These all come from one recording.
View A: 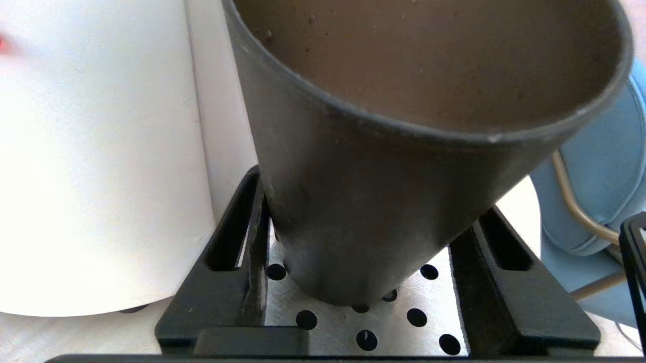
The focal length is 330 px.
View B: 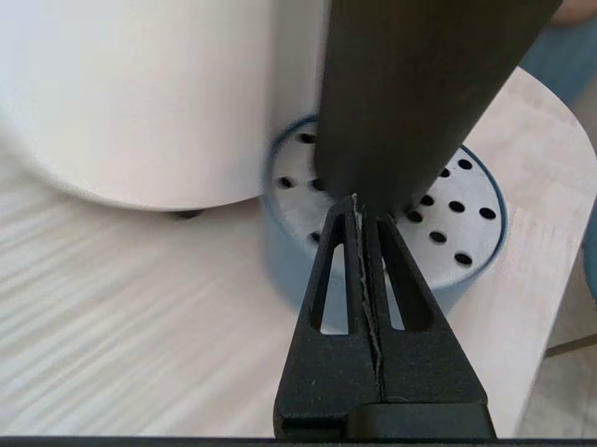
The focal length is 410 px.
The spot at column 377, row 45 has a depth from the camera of 5 in.
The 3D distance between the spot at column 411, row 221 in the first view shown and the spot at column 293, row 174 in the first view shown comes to 1 in.
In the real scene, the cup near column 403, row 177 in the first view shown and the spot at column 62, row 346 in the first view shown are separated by 7 in, point to point.
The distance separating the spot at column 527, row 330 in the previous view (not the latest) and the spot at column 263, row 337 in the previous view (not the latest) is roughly 2 in.
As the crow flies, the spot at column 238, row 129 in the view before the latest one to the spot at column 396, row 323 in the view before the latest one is 4 in.
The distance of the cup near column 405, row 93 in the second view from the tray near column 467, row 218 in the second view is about 4 in.
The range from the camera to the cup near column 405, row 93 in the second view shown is 5 in.
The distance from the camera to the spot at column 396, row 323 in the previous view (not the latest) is 5 in.
